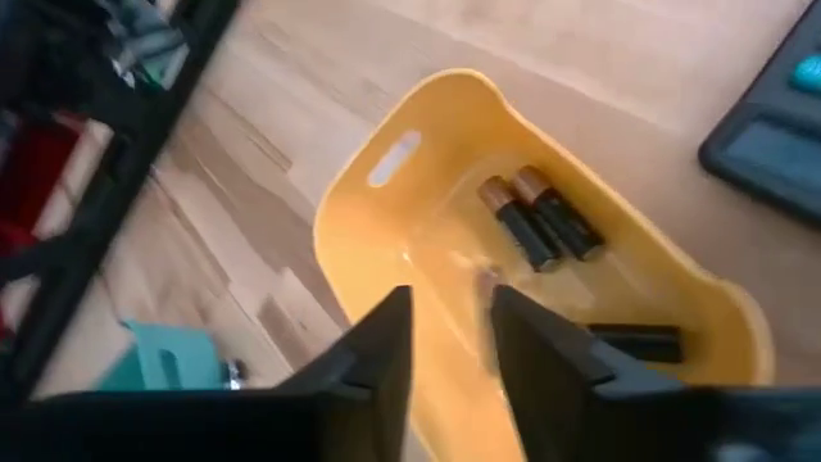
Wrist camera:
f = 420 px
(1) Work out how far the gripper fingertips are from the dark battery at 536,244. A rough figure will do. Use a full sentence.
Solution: The distance separating the dark battery at 536,244 from the fingertips is 9cm.
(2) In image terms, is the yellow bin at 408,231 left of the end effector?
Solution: yes
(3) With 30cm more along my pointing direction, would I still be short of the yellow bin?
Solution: no
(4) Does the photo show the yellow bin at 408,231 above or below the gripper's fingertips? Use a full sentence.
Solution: In the photo, the yellow bin at 408,231 is above the gripper's fingertips.
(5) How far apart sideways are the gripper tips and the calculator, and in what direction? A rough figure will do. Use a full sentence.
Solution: The lateral move that lines the hand up with the calculator is 10cm to the right.
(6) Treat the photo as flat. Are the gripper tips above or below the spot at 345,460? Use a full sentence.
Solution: In the photo, the gripper tips are above the spot at 345,460.
